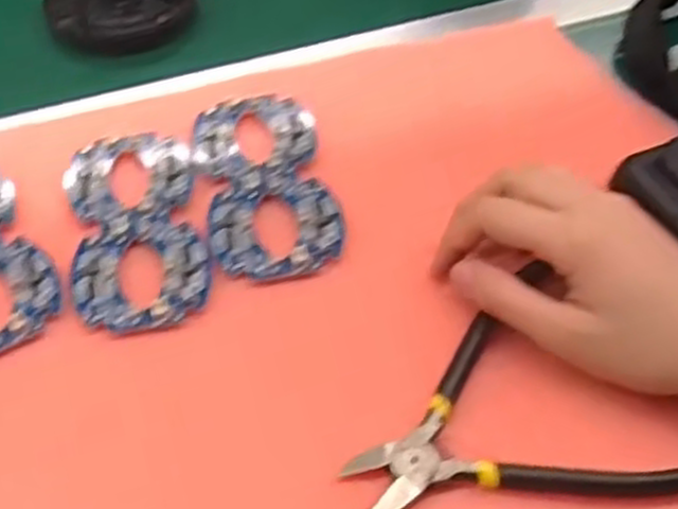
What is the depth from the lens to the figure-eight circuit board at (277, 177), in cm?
43.7
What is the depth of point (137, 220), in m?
0.42
